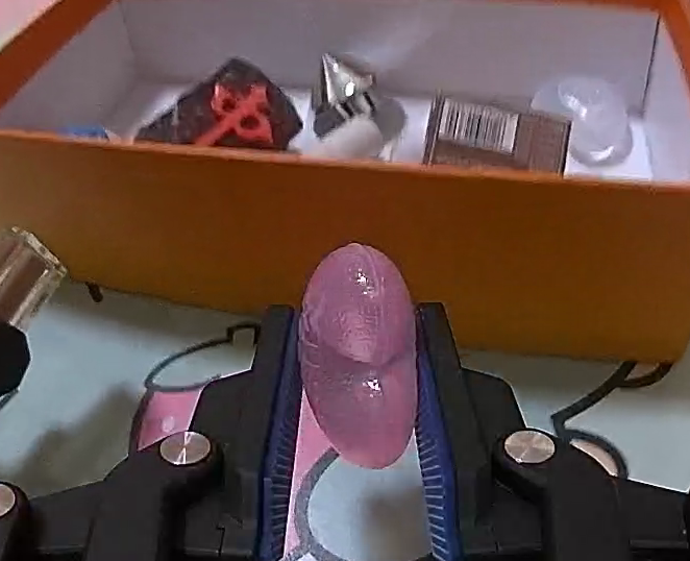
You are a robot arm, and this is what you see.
The camera is separated from the spot at pixel column 322, row 236 by 16.9 cm.
The camera is separated from the barcode at column 495, row 130 by 17.7 cm.
The camera is separated from the spot at pixel column 49, row 411 by 19.6 cm.
